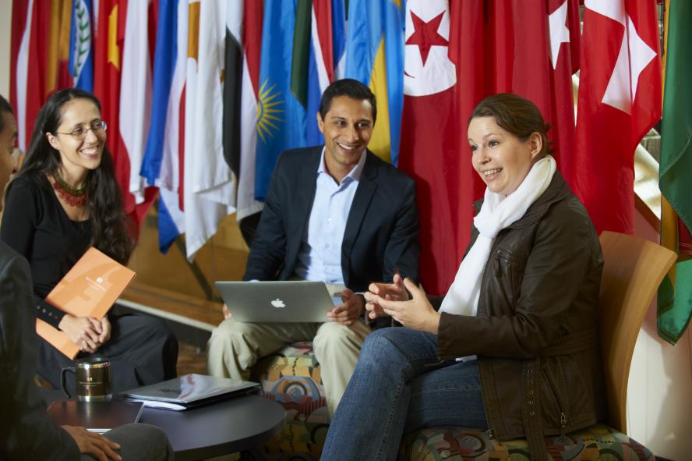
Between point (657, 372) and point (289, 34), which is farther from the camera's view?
point (289, 34)

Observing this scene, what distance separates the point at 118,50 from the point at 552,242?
10.6 feet

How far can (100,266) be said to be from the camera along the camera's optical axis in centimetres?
266

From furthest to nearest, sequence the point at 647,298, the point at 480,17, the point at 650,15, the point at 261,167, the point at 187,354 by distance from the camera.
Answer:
1. the point at 187,354
2. the point at 261,167
3. the point at 480,17
4. the point at 650,15
5. the point at 647,298

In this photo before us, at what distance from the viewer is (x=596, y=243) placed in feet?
6.42

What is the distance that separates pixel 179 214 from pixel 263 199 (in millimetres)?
686

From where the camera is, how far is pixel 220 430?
191 centimetres

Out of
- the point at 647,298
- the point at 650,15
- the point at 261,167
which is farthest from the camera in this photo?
the point at 261,167

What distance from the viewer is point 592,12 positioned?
250 centimetres

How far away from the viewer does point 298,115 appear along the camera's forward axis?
11.5 ft

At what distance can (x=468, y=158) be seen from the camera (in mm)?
2811

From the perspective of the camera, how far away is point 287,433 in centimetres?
270

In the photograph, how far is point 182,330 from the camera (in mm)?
5047

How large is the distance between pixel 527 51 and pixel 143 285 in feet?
12.1

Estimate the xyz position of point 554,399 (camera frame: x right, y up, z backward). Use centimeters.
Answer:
(49, -40, -188)

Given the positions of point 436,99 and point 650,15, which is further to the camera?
point 436,99

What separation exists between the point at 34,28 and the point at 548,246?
13.8 feet

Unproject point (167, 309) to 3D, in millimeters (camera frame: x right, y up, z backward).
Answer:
(-1178, -521, -5281)

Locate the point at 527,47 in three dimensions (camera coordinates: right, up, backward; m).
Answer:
(0.60, 0.61, -2.66)

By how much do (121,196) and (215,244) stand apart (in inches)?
73.0

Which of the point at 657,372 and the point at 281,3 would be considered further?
the point at 281,3

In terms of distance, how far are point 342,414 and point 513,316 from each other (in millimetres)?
477

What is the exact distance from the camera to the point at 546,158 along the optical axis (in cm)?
204
